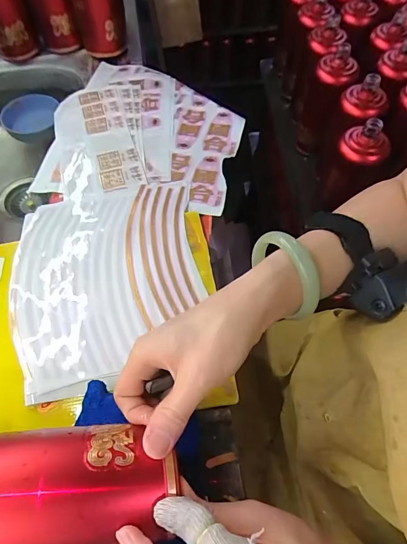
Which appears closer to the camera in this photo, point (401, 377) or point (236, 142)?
point (401, 377)

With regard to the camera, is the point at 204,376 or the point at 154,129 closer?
the point at 204,376

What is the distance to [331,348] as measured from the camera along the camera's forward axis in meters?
0.375

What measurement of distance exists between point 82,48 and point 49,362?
1.953 feet

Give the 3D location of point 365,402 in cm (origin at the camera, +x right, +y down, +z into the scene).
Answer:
(13.9, 11.6, 28.9)

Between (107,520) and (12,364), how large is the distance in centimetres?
21.5

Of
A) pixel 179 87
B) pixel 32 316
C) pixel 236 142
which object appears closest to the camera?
pixel 32 316

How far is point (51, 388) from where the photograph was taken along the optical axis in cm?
32.1

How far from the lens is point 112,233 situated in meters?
0.426

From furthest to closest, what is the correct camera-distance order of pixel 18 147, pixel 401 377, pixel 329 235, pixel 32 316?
pixel 18 147 → pixel 32 316 → pixel 329 235 → pixel 401 377

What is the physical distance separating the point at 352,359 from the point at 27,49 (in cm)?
74.7

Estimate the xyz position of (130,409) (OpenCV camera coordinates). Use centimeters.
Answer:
(-5.4, 10.3, 23.6)

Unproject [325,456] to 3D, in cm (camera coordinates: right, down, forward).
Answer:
(10.8, 16.6, 28.8)

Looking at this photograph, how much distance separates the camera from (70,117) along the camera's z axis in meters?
0.561

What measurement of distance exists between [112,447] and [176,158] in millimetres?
409

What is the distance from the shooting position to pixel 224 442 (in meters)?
0.287

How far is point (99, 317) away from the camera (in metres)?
0.367

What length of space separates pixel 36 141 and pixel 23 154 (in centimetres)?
8.9

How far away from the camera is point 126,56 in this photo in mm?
687

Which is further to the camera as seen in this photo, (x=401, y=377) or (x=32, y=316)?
(x=32, y=316)

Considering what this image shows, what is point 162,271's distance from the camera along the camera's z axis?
402 mm

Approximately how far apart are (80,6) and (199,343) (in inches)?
26.02

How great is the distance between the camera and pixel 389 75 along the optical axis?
2.333 feet
